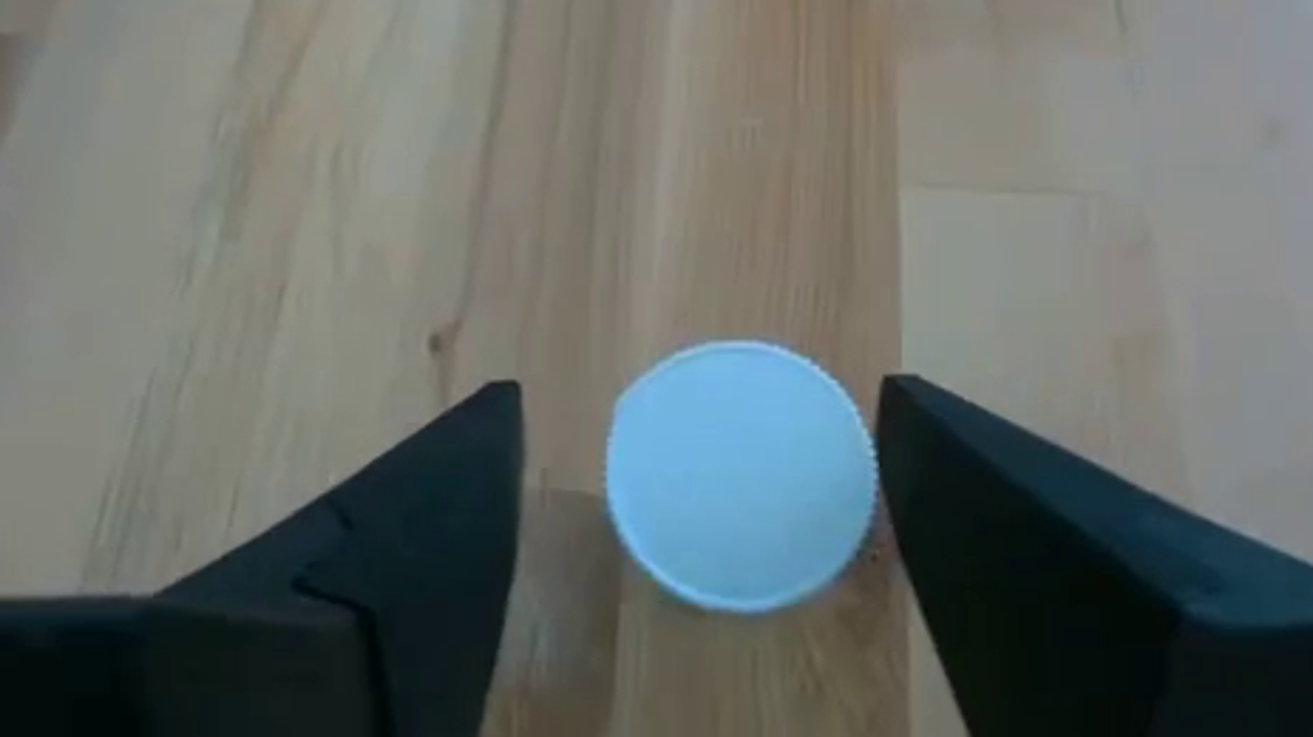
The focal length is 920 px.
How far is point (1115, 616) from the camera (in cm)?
6.3
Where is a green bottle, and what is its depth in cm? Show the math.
Pixel: (741, 471)
Endpoints: (605, 477), (877, 477)
Span in the image = 877 - 605 = 272 px
Physical span ≈ 2.7 cm
Distance from the camera = focal length * physical span / span in the image = 920 * 2.7 / 272 = 9.1 cm
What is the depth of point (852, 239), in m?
0.17
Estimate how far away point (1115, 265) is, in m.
0.16
